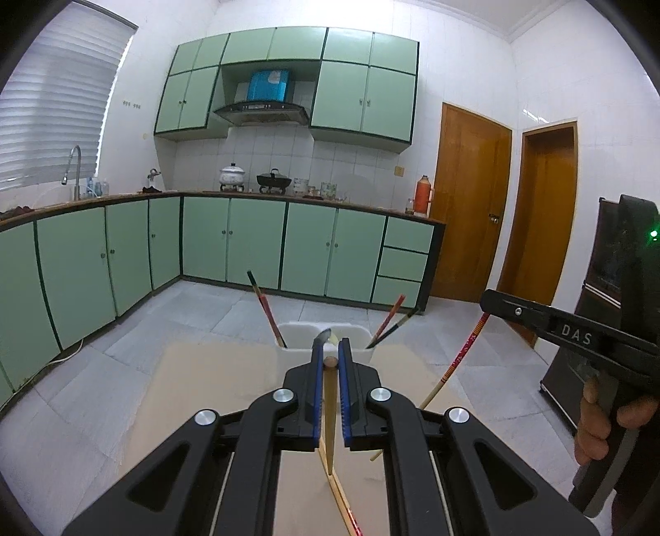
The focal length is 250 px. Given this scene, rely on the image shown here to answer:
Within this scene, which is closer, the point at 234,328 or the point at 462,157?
the point at 234,328

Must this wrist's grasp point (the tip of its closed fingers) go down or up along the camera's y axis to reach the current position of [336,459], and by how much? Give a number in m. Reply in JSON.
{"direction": "down", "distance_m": 0.213}

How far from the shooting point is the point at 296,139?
209.0 cm

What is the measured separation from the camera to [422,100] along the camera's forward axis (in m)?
1.883

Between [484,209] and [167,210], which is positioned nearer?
[167,210]

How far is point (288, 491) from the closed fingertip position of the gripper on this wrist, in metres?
0.249

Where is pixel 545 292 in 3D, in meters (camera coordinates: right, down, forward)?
(1.970, 0.115, 1.676)

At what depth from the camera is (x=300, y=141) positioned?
2.098 metres

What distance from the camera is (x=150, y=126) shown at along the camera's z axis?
5.199ft

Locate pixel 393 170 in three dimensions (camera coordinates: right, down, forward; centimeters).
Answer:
(59.5, -102.4, 214.3)

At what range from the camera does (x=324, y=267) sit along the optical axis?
192.2 cm

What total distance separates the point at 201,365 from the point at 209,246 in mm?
1722

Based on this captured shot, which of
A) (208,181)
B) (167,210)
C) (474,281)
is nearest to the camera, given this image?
(167,210)

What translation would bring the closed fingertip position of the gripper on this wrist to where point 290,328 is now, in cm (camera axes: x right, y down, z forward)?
(-6.2, 4.1, 26.1)

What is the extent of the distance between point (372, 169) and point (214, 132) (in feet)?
5.019

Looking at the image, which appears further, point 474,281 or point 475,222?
point 474,281

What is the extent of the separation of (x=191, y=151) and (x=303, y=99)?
1.279 meters

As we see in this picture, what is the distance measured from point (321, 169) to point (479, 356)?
2.039m

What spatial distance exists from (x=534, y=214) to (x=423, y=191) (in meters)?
1.402

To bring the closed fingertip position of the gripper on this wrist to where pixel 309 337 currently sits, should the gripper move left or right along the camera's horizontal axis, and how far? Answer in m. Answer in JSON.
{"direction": "left", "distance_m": 0.033}

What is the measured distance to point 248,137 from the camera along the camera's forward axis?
209.3cm

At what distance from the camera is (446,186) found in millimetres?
2154

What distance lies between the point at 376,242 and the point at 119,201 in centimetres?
178.4

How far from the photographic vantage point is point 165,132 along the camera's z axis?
1673 millimetres

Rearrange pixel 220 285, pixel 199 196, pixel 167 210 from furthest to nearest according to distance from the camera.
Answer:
pixel 220 285 → pixel 199 196 → pixel 167 210

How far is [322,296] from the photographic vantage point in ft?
6.574

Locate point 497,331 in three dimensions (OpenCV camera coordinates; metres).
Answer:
(1.508, 0.459, 1.884)
